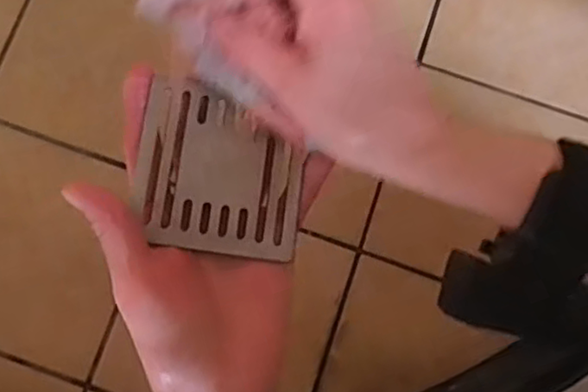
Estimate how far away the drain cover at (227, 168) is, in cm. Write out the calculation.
Edges: (131, 168), (301, 192)
Physical size ≈ 8.2 cm
Size in pixels = √((301 - 131)² + (192 - 168)²) = 172 px
Focal length ≈ 650 px
Distance = focal length · physical size / size in pixels = 650 · 8.2 / 172 = 31.0 cm
